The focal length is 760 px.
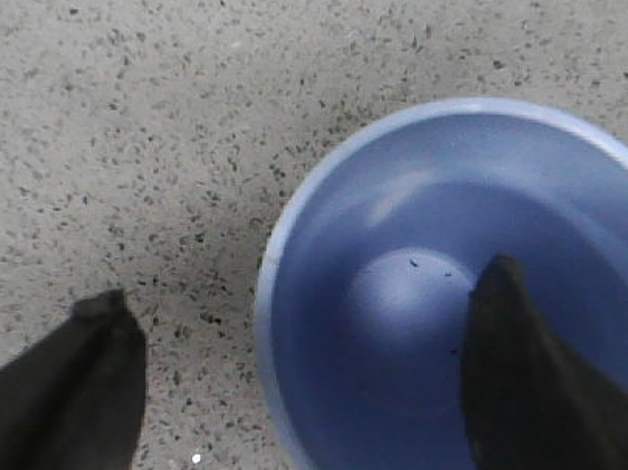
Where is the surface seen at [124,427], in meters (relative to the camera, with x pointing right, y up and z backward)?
(-0.027, -0.027, -0.110)

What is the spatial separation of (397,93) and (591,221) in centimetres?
10.7

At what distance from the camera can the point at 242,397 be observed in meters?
0.232

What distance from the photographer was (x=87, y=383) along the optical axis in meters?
0.095

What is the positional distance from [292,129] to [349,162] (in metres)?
0.111

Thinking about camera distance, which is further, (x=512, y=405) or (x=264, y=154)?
(x=264, y=154)

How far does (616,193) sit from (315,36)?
5.39 inches

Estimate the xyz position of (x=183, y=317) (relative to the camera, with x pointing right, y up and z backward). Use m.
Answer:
(-0.040, -0.025, -0.237)

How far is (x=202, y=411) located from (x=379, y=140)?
0.127 m

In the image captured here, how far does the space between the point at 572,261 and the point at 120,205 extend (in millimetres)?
142

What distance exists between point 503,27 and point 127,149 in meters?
0.130

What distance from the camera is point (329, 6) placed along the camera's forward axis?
0.252 m

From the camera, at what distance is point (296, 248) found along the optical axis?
147mm

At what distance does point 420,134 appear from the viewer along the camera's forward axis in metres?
0.142

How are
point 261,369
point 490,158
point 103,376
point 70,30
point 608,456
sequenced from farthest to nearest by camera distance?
1. point 70,30
2. point 490,158
3. point 261,369
4. point 103,376
5. point 608,456

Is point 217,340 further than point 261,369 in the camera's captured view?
Yes

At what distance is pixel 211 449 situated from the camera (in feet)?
0.756

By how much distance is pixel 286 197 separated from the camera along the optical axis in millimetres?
242

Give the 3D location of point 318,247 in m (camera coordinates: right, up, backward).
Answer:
(0.001, -0.003, -0.175)

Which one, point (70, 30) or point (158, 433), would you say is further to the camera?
point (70, 30)

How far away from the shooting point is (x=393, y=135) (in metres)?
0.137

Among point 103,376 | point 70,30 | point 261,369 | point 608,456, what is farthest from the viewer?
point 70,30

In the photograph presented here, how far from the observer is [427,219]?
21.1 centimetres
